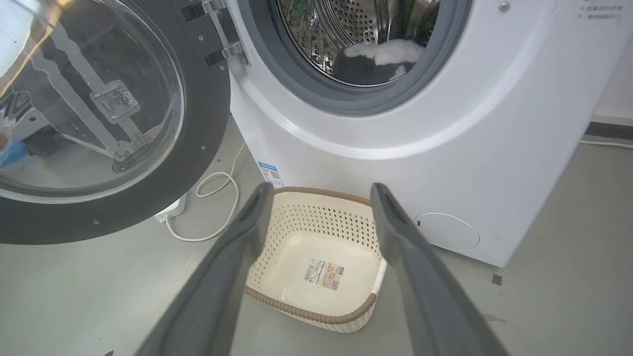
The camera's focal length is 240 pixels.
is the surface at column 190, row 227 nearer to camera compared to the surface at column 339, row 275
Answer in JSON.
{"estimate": false}
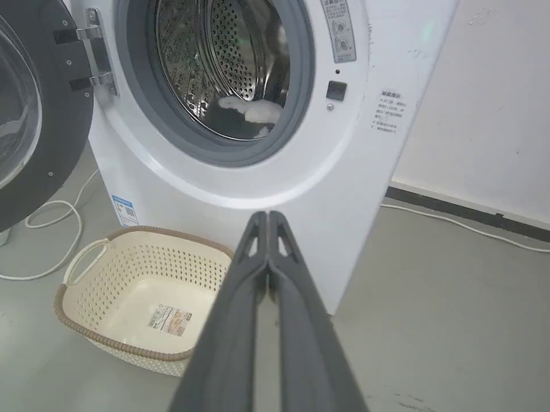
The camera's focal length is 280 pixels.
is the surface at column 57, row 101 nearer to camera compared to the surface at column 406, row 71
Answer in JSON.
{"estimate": false}
